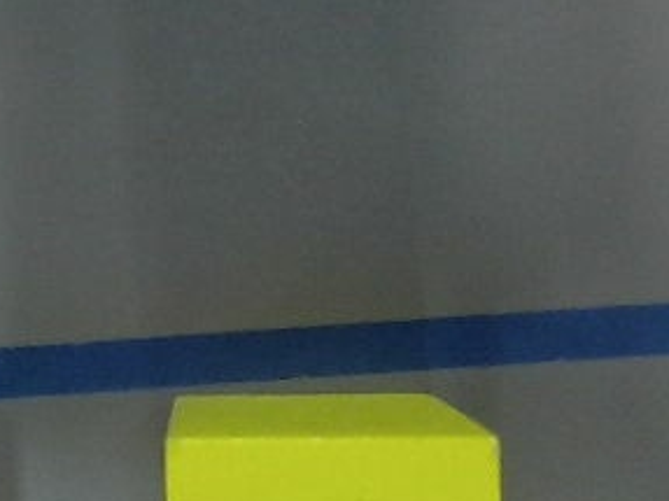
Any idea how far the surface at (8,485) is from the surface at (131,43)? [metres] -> About 0.088m
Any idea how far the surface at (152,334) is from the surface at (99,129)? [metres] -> About 0.040m
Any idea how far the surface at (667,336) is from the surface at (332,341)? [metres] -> About 0.064m
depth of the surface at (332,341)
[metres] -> About 0.207m
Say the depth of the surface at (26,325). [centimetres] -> About 20.1cm
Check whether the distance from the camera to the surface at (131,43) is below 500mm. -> Yes
